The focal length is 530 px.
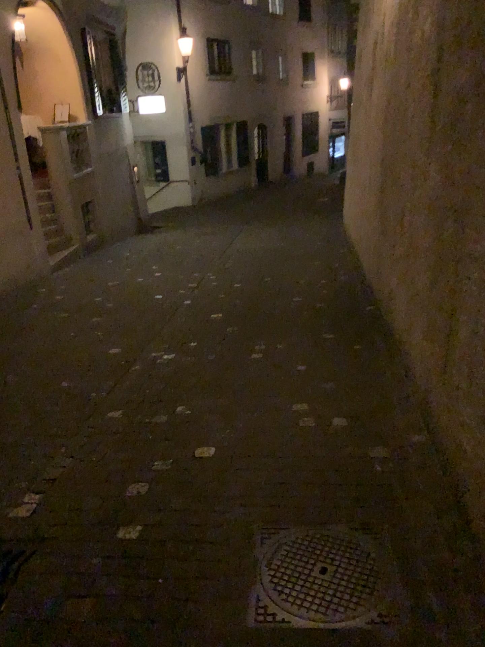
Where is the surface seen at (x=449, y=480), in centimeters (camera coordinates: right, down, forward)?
(88, 69, 224)

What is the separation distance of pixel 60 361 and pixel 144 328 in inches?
36.9

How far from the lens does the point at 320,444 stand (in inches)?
109

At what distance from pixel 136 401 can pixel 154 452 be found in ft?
2.38

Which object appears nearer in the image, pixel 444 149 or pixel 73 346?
pixel 444 149

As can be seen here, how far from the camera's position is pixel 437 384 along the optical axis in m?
2.40

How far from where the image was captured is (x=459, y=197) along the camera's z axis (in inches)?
85.0

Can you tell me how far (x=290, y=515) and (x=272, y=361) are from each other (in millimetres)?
1846

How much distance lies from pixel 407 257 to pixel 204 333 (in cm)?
198

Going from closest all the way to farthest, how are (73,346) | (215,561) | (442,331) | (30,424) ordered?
(215,561) < (442,331) < (30,424) < (73,346)

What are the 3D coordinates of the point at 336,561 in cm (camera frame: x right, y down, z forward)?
(35, 90, 196)

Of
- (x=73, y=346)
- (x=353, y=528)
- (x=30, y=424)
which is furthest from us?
(x=73, y=346)

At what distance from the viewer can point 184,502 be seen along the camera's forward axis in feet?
7.75

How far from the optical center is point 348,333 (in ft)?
14.6

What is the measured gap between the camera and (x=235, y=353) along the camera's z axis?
423 centimetres

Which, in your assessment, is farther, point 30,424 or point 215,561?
point 30,424

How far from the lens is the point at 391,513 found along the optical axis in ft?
7.22

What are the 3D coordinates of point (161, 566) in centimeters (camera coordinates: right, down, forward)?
(-30, 93, 200)

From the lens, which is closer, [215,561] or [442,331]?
[215,561]

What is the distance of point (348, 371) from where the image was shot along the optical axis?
369 cm

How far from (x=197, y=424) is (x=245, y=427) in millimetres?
291

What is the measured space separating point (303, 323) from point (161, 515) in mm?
2809

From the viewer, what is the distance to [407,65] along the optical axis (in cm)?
368
